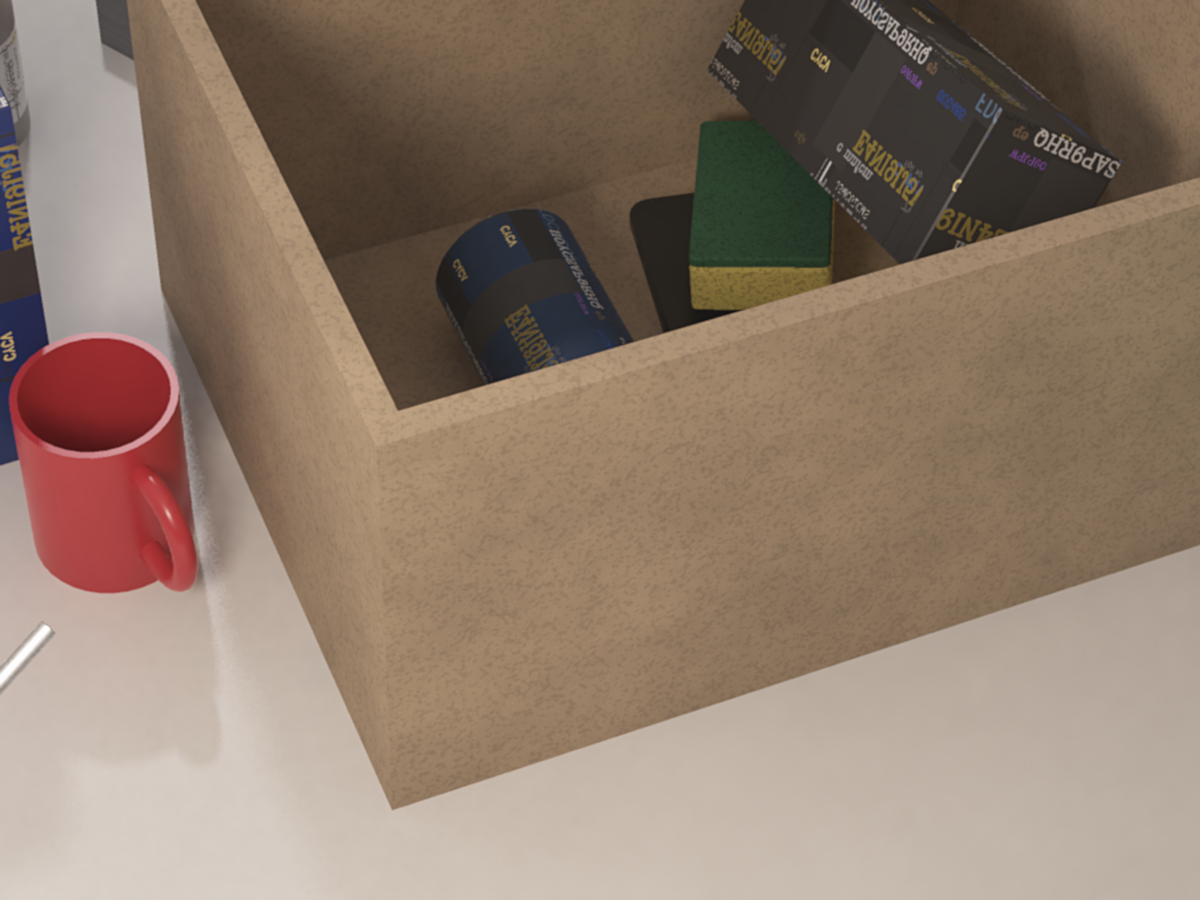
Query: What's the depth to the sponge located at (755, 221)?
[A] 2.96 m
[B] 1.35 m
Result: B
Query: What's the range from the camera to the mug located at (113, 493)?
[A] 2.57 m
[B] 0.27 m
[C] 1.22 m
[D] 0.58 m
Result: C
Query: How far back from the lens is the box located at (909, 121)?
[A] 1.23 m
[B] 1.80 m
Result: A
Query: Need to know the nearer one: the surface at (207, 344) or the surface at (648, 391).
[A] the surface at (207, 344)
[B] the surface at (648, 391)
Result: B
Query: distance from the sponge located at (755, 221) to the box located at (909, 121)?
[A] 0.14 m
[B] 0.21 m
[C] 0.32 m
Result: A
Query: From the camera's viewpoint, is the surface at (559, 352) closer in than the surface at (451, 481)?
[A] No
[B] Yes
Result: A
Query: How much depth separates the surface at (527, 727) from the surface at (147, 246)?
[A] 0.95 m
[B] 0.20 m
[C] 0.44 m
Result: B
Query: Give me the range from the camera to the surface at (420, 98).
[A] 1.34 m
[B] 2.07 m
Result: A
